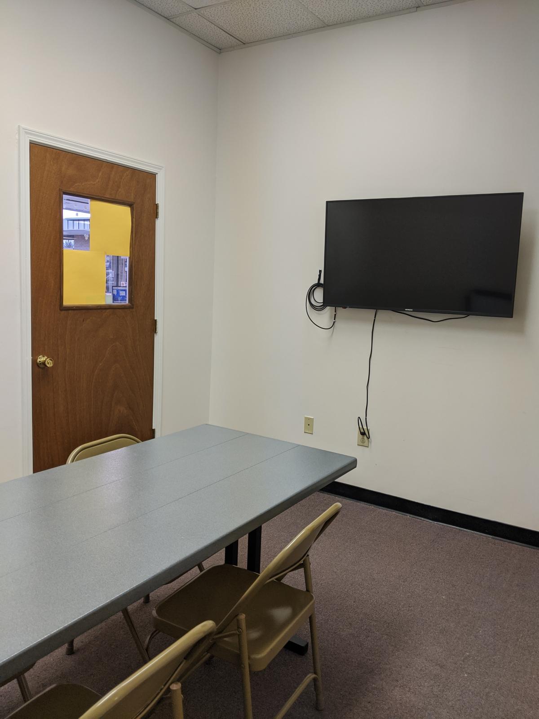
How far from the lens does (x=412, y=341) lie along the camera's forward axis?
3539 mm

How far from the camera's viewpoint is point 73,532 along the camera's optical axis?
1.58m

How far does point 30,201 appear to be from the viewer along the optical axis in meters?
2.97

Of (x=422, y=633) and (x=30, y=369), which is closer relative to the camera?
(x=422, y=633)

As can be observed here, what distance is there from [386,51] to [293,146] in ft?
2.68

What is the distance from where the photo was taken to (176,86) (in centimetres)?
381

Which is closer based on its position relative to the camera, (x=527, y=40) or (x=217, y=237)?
(x=527, y=40)

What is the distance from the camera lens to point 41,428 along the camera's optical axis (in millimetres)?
3178

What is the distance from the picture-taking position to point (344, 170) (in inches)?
146

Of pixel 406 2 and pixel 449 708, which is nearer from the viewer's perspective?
pixel 449 708

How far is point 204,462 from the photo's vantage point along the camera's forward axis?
7.28 feet

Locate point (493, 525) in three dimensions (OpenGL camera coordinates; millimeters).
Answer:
(1331, -984, -3367)

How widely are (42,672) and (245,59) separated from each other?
3881 mm

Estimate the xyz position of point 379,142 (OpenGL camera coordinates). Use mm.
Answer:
(690, 1364, -3559)

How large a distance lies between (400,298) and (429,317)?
0.22m

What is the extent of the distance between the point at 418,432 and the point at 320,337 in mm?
910

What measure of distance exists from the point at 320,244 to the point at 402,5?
4.77 ft

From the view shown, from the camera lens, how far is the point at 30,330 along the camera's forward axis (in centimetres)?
306

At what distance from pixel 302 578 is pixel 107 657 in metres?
1.02

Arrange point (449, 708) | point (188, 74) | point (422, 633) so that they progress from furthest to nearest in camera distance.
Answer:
point (188, 74)
point (422, 633)
point (449, 708)

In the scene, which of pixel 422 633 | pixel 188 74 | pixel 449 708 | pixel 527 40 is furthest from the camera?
pixel 188 74

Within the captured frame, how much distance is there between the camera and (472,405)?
11.1ft

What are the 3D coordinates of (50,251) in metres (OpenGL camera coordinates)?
(-1.20, 0.59, -3.12)
